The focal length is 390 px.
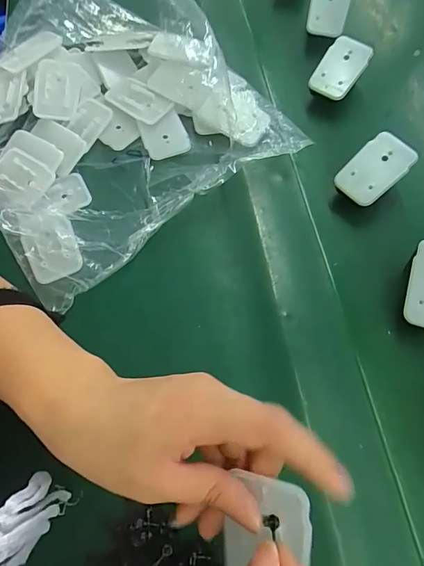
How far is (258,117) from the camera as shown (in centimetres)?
37.2

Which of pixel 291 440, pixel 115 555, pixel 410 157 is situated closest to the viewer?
pixel 291 440

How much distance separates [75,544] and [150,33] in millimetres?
463

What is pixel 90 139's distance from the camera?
0.387 m

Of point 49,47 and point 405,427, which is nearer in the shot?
point 405,427

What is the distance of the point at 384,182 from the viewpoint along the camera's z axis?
0.337m

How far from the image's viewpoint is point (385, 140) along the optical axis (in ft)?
1.115

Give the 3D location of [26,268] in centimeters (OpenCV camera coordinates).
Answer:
(-16.5, -1.3, 34.7)

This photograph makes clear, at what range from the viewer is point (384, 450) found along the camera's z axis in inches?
11.13

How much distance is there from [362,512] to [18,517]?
0.210 metres

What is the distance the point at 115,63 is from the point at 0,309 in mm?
306

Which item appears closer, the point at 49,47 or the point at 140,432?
the point at 140,432

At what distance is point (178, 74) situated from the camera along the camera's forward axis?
389 millimetres

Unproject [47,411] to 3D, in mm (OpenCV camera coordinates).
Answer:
(-83, 65, 198)

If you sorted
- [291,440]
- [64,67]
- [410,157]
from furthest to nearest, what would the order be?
[64,67] → [410,157] → [291,440]

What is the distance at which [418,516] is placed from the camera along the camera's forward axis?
269 millimetres

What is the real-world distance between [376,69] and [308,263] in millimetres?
239

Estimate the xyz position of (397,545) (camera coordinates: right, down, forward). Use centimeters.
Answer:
(12.1, 17.1, 25.5)

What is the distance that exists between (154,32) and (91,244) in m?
0.238

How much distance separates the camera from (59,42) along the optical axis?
414 mm

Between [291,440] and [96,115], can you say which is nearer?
[291,440]

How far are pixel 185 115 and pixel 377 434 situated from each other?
342mm

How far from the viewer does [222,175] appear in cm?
34.3
